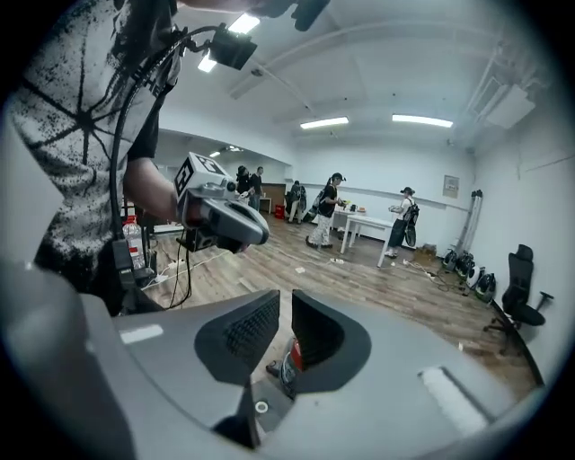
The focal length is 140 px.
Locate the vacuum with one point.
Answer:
(293, 356)

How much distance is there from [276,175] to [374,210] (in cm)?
327.2

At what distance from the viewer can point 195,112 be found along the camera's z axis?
2041 millimetres

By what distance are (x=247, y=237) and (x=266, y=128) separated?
4278 millimetres

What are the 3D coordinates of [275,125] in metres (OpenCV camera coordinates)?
(-0.379, -3.001, 3.561)

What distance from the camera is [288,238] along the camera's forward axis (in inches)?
107.40

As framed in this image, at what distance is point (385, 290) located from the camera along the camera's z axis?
4.705 ft

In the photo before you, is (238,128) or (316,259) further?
(238,128)

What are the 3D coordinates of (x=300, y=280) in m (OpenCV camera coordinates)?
(0.148, 0.658, 1.521)

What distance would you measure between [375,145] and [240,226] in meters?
4.465

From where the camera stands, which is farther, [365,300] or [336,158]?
[336,158]

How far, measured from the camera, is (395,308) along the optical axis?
114.1 cm

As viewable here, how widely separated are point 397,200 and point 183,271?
15.094 ft

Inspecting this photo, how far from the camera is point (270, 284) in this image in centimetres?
138.8

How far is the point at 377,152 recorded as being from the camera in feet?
10.211

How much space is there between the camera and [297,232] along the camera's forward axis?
3.166 m

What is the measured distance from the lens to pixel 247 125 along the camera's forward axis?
2969 mm

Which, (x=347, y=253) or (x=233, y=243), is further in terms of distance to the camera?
(x=347, y=253)
